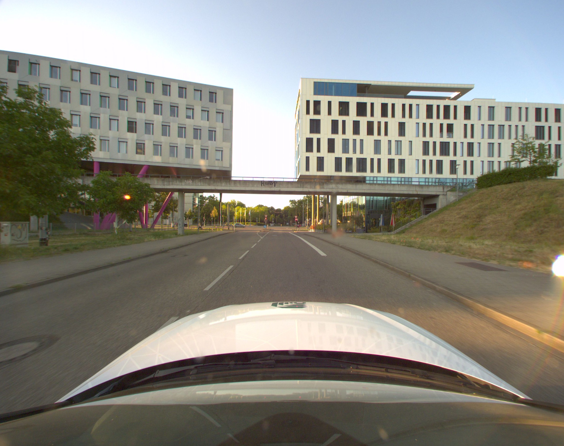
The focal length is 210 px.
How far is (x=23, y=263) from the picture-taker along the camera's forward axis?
747cm

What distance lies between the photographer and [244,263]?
802cm

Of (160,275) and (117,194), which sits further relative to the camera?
(117,194)

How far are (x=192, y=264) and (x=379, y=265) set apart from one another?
677 centimetres

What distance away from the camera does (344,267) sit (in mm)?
6926

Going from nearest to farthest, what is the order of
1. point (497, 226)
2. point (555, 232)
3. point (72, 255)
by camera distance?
point (72, 255)
point (555, 232)
point (497, 226)

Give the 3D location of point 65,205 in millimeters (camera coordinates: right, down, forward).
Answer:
(-12273, -915, 11738)

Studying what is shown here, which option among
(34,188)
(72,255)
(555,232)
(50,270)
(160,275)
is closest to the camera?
(160,275)

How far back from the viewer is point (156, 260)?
9218 mm

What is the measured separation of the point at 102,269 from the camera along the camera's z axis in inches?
292

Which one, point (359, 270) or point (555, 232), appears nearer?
point (359, 270)

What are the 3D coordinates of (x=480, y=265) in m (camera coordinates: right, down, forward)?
(5.89, 1.31, 6.39)

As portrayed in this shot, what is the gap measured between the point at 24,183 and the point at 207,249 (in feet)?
26.9

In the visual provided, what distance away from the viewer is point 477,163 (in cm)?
4016

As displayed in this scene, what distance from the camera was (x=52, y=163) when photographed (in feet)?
29.4

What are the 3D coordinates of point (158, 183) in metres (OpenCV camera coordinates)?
(-15.87, -4.70, 26.37)

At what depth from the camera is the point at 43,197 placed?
10028 millimetres

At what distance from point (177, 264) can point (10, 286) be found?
3.87 meters

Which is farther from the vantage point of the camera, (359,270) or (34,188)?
(34,188)

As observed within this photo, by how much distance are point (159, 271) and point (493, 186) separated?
103 ft

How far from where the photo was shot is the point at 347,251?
11005mm

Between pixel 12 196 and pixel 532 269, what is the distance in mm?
19029

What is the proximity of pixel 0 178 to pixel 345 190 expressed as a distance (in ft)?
88.6
